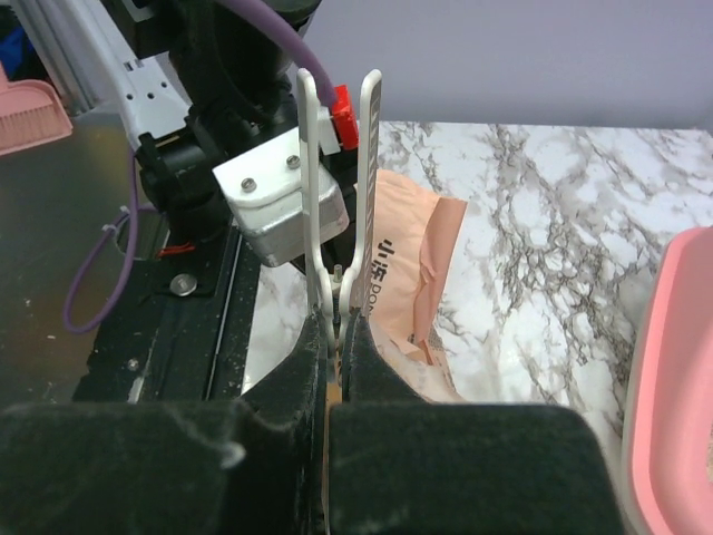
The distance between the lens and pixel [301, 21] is 188 mm.
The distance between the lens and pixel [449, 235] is 325 mm.
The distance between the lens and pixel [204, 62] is 216 mm.
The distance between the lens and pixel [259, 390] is 86 mm.
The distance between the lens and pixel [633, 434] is 335 mm.
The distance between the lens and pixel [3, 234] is 537 mm.
